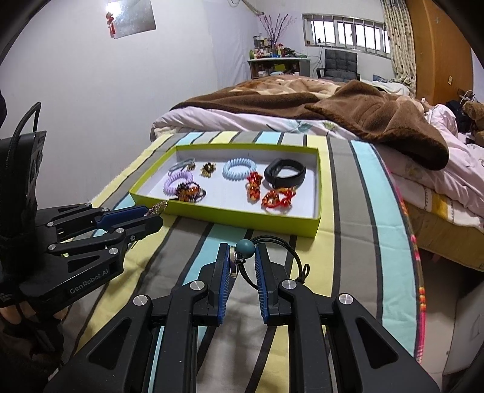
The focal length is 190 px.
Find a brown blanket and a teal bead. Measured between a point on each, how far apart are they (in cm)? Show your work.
Brown blanket: pixel (378, 116), depth: about 41.0 cm
Teal bead: pixel (244, 247), depth: about 11.6 cm
Offset in the image plane: about 51.7 cm
Depth offset = 41.0 - 11.6 = 29.4 cm
Total distance = sqrt(offset in the image plane^2 + depth offset^2) = sqrt(51.7^2 + 29.4^2) = 59.5 cm
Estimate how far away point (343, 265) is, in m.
0.164
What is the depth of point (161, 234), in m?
0.233
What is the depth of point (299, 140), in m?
0.361
